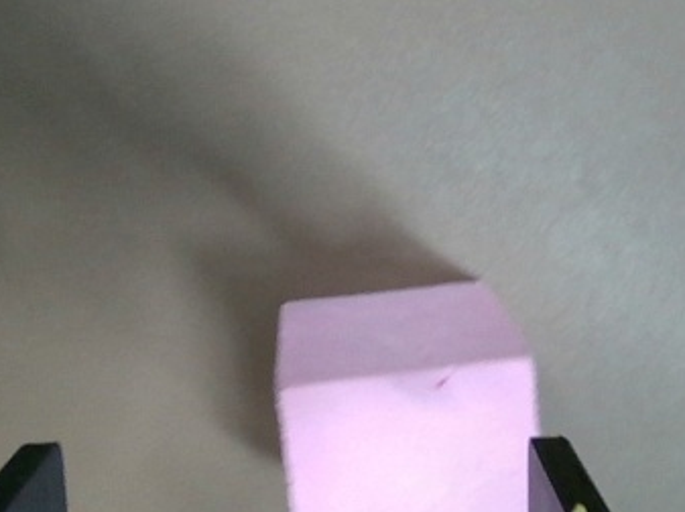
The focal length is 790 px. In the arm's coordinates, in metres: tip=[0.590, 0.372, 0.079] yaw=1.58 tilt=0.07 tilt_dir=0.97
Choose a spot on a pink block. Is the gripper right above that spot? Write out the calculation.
Pink block: at (407, 389)
Going straight down, the gripper lands at: (298, 395)
Offset right in the image ~ 0.026 m
Offset up in the image ~ 0.001 m
Image right, in the arm's axes = (cos(yaw), sin(yaw)) = (cos(1.58), sin(1.58)) = (-0.009, 1.000)
Image up, in the arm's axes = (-sin(yaw), cos(yaw)) = (-1.000, -0.009)
Move = offset right * image right + offset up * image up = 0.026 * (-0.009, 1.000) + 0.001 * (-1.000, -0.009) = (-0.001, 0.026) m
Target = tip + move = (0.590, 0.372) + (-0.001, 0.026) = (0.589, 0.398) m
Length of the move = sqrt((-0.001)**2 + 0.026**2) = 0.026 m
Lined up (within 0.02 m)? 0.026 >= 0.02, so no
